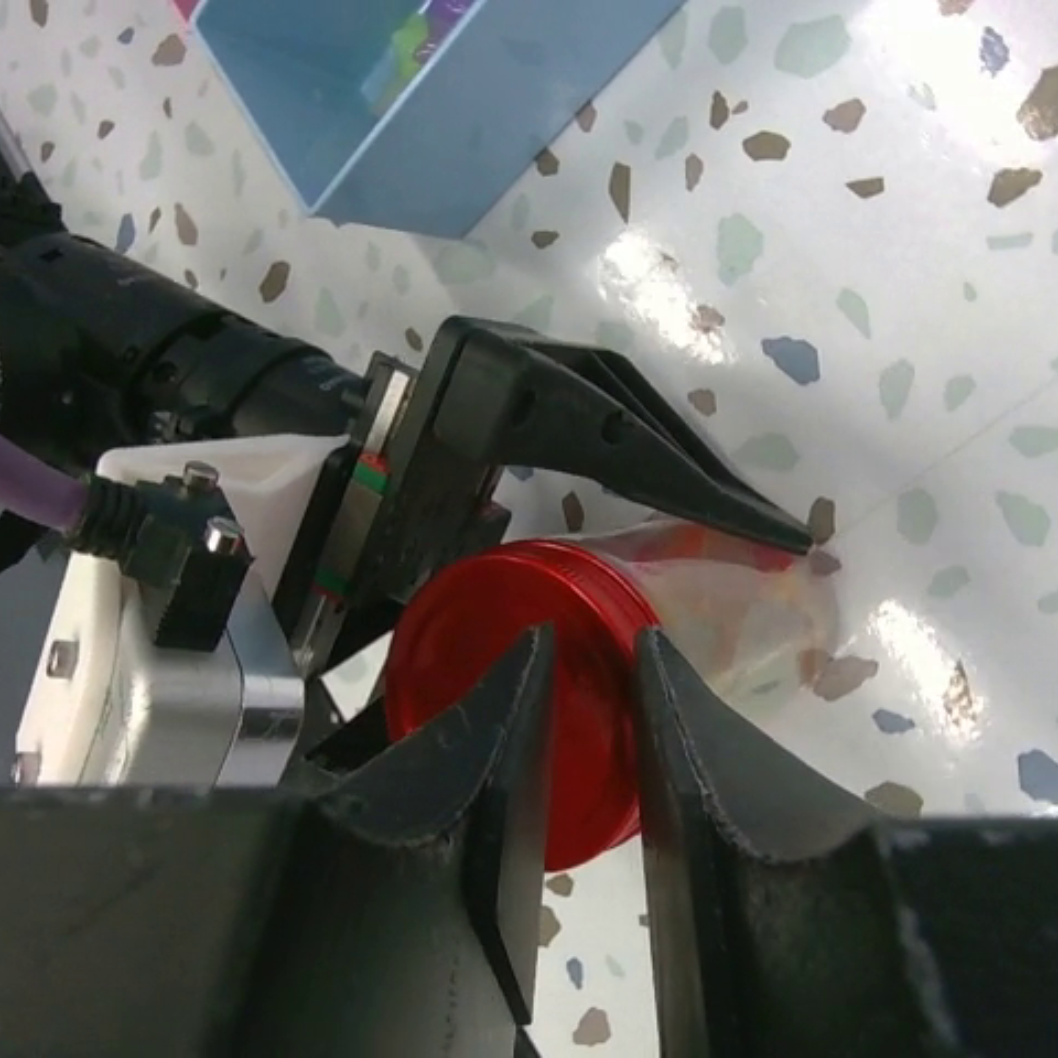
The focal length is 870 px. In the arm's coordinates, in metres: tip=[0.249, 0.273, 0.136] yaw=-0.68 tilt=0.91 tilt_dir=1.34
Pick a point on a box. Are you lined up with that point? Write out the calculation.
Box: at (307, 67)
Where the gripper would land if lowered vertically: (799, 570)
Offset right in the picture ≈ -0.157 m
Offset up in the picture ≈ 0.162 m
Picture right, in the arm's axes = (cos(yaw), sin(yaw)) = (cos(-0.68), sin(-0.68)) = (0.778, -0.629)
Picture up, in the arm's axes = (-sin(yaw), cos(yaw)) = (0.629, 0.778)
Move = offset right · picture right + offset up · picture up = -0.157 · (0.778, -0.629) + 0.162 · (0.629, 0.778) = (-0.020, 0.225) m
New position = tip + move = (0.249, 0.273) + (-0.020, 0.225) = (0.229, 0.498) m
Distance to move = √((-0.020)² + 0.225²) = 0.226 m
Lined up (within 0.02 m)? 0.226 ≥ 0.02, so no
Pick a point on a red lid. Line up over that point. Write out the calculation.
Red lid: at (483, 600)
Where the gripper would land if lowered vertically: (799, 570)
Offset right in the picture ≈ -0.031 m
Offset up in the picture ≈ 0.003 m
Picture right, in the arm's axes = (cos(yaw), sin(yaw)) = (cos(-0.68), sin(-0.68)) = (0.778, -0.629)
Picture up, in the arm's axes = (-sin(yaw), cos(yaw)) = (0.629, 0.778)
Move = offset right · picture right + offset up · picture up = -0.031 · (0.778, -0.629) + 0.003 · (0.629, 0.778) = (-0.022, 0.022) m
New position = tip + move = (0.249, 0.273) + (-0.022, 0.022) = (0.227, 0.295) m
Distance to move = √((-0.022)² + 0.022²) = 0.031 m
Lined up before moving (within 0.02 m)? 0.031 ≥ 0.02, so no
